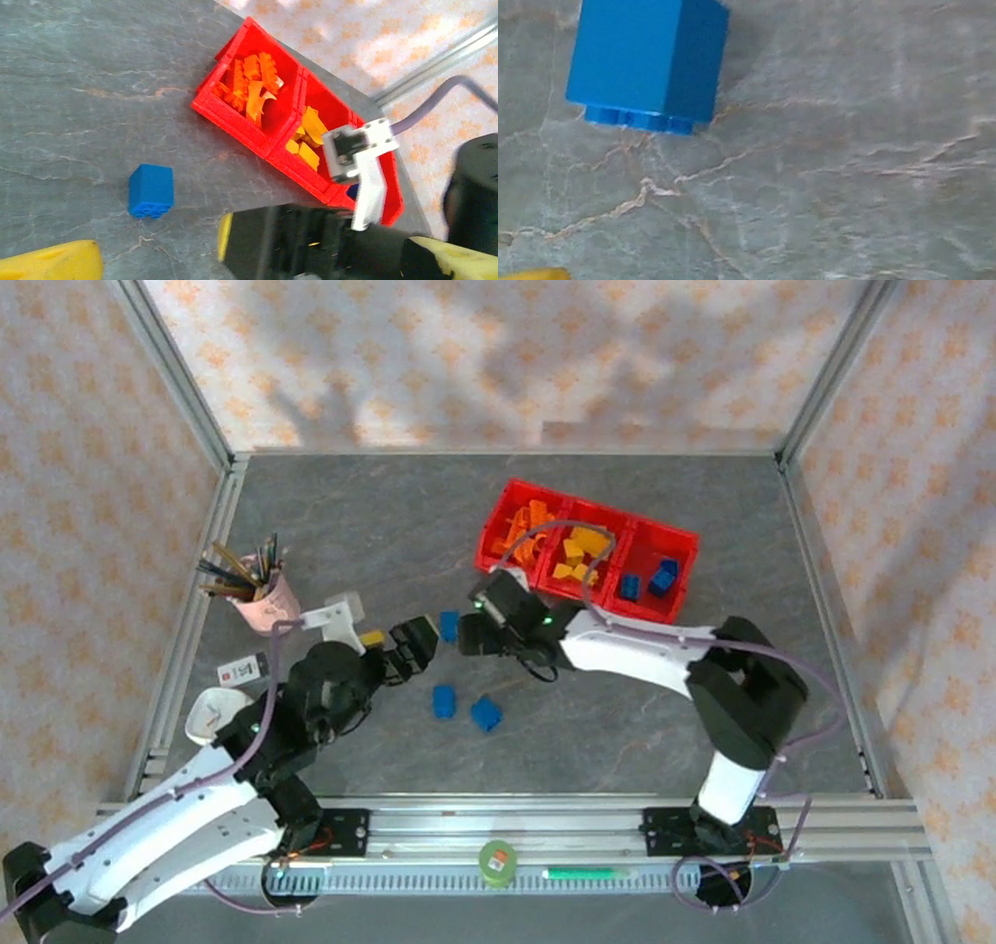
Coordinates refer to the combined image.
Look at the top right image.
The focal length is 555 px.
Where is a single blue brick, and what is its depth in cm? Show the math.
Position in the image: (648, 54)
Edge pixels: (575, 39), (721, 64)
Size in pixels = √((721 - 575)² + (64 - 39)²) = 148 px
True size ≈ 4.3 cm
Distance from the camera = focal length · true size / size in pixels = 555 · 4.3 / 148 = 16.1 cm
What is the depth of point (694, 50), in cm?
16.0
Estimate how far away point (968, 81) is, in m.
0.160
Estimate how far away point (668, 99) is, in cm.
15.0
